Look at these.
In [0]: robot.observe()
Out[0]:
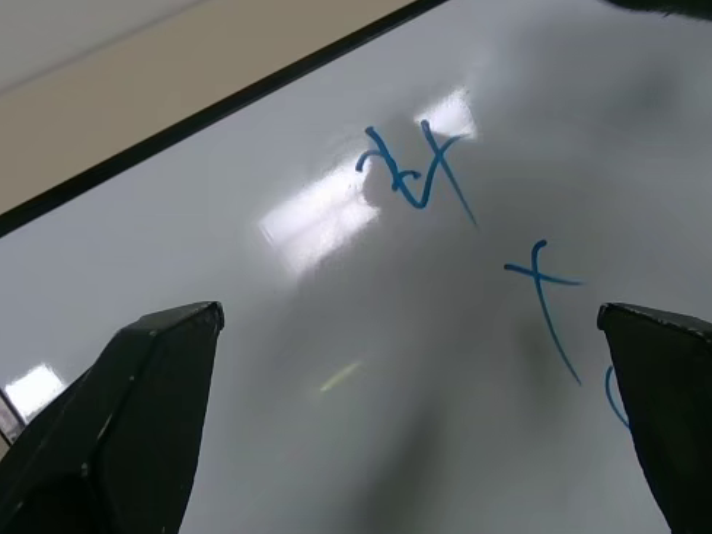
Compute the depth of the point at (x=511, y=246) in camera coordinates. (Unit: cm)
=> 19.4 centimetres.
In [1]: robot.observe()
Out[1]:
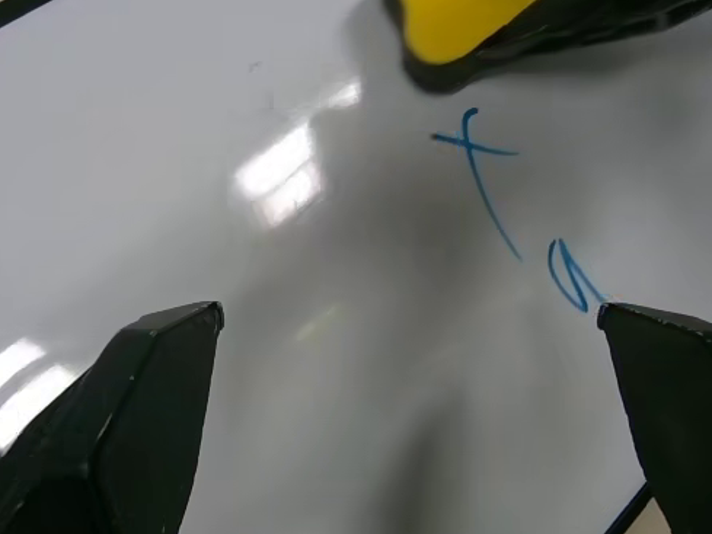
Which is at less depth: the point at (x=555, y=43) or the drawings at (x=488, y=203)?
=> The point at (x=555, y=43).
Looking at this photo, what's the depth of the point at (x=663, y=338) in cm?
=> 8.4 centimetres.
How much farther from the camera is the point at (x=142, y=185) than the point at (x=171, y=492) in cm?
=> 6.9 centimetres.
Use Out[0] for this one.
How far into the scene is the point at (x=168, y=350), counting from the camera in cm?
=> 7.6 centimetres.
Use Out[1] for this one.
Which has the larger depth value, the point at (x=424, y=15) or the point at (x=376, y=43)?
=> The point at (x=376, y=43).
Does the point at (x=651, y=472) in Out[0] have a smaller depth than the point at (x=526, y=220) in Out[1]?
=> Yep.
